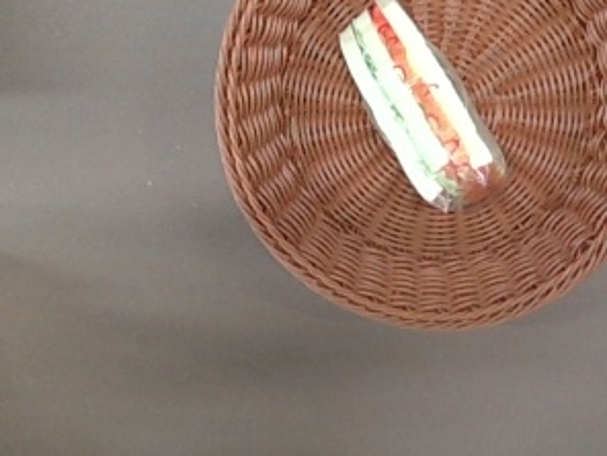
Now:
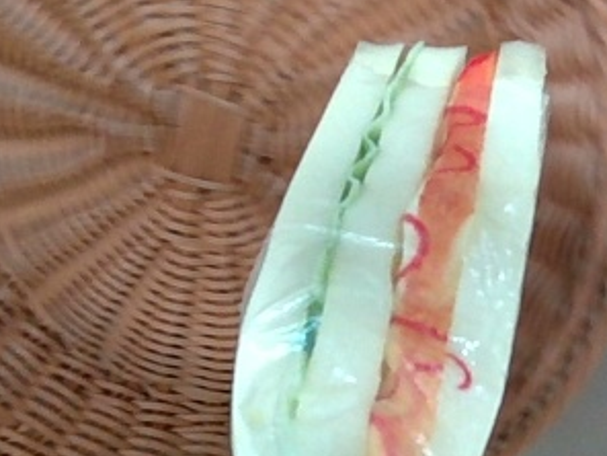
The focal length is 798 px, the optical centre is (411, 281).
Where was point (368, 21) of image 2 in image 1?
[494, 22]
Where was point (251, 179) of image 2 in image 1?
hidden
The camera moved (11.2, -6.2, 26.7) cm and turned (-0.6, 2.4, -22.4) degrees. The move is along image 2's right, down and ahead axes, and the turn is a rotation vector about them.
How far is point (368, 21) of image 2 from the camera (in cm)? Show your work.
Match in image 1: (494, 22)
Lens distortion: small
With the camera's turn undone = (494, 22) rotated by (0.6, -2.4, 22.4) degrees = (555, 59)
Shift in x = 555 - 368 = 187 px
Pixels from centre = 555 - 411 = 144 px
Depth = (focal length · move right - pixels from centre · move ahead) / shift = (798 · 11.2 - 144 · 26.7) / 187 = (8937.6 - 3844.8) / 187 = 5092.8 / 187 = 27.2 cm
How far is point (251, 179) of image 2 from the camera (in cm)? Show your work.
Match in image 1: hidden, so can't triangulate
Estimated depth ≈ 29.0 cm
